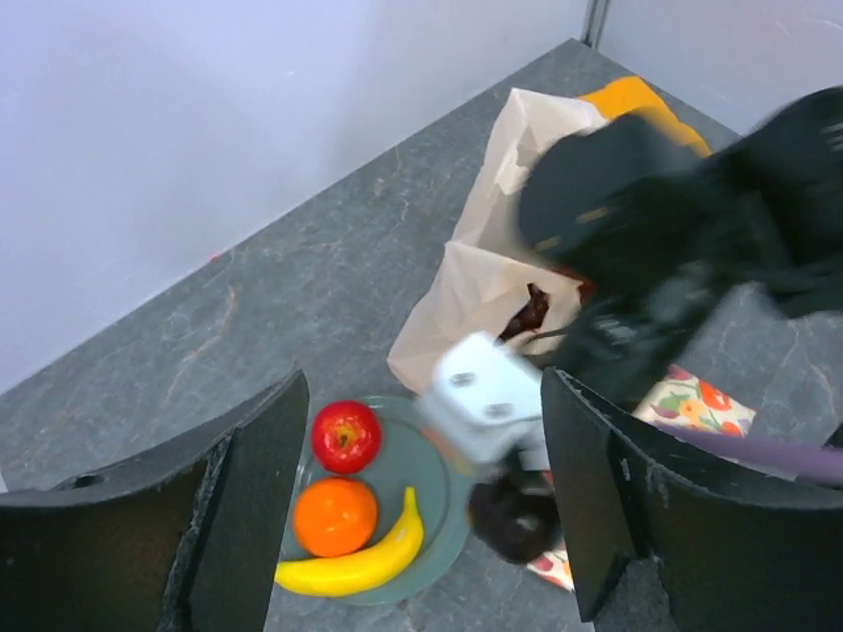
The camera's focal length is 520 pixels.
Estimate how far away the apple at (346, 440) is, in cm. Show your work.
True span ≈ 7.6 cm
Edge pixels: (346, 400), (346, 474)
Span in pixels = 474 - 400 = 74 px
Distance from the camera = focal length × true span / span in pixels = 520 × 7.6 / 74 = 53.4 cm
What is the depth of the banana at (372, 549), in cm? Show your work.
True span ≈ 13.5 cm
Edge pixels: (298, 593), (420, 521)
Span in pixels = √((420 - 298)² + (593 - 521)²) = 142 px
Distance from the camera = focal length × true span / span in pixels = 520 × 13.5 / 142 = 49.4 cm
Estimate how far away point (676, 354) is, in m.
0.252
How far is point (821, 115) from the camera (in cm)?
20.2
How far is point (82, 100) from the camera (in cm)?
50.2
